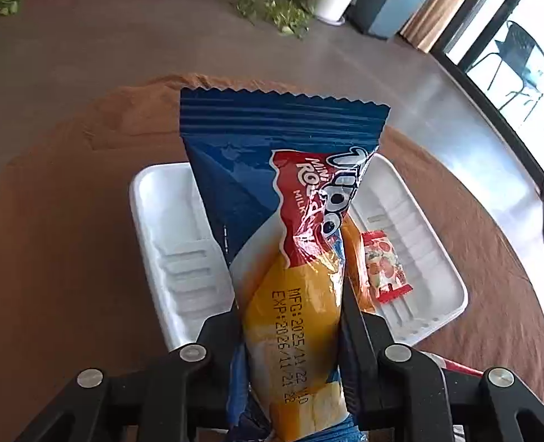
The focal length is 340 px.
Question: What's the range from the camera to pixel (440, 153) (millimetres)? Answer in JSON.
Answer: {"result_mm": 1731}

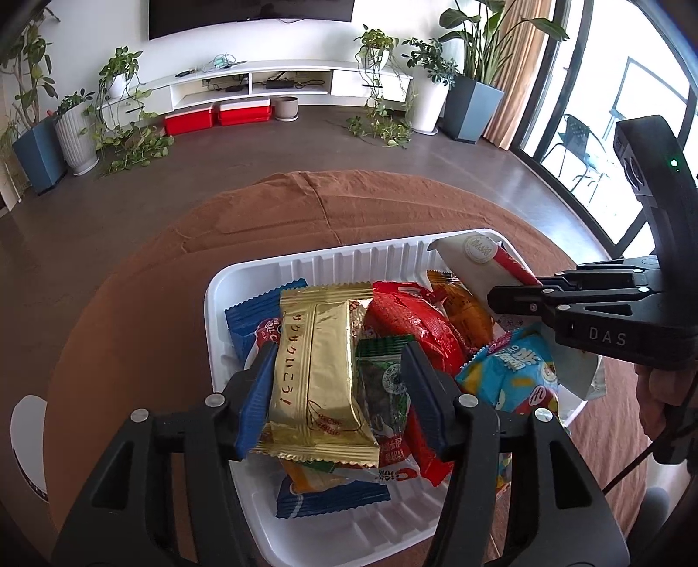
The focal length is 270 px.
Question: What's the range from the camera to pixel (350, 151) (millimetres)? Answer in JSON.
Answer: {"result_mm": 1534}

